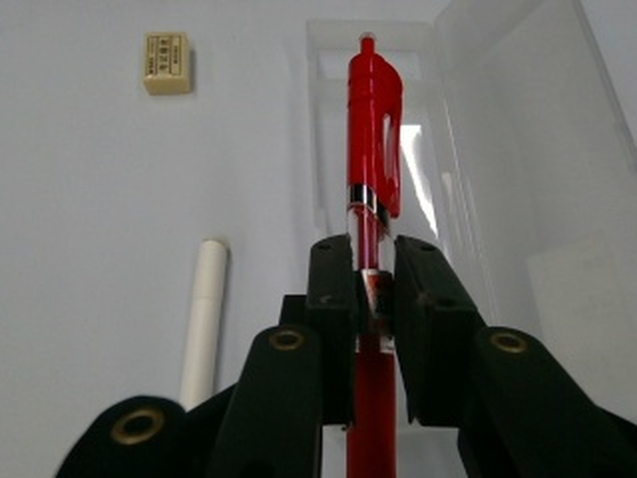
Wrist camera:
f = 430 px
| depth at the red pen seen at (375,130) | 101 millimeters. |
| camera depth of the point at (434,453) | 180 millimeters. |
| the point at (158,325) depth | 193 millimeters. |
| shallower of the point at (482,371) and the point at (50,72) | The point at (482,371). |
| Distance (the point at (158,325), the point at (76,124)) | 118 millimeters. |
| farther item, the point at (335,251) vs the point at (66,80) | The point at (66,80). |
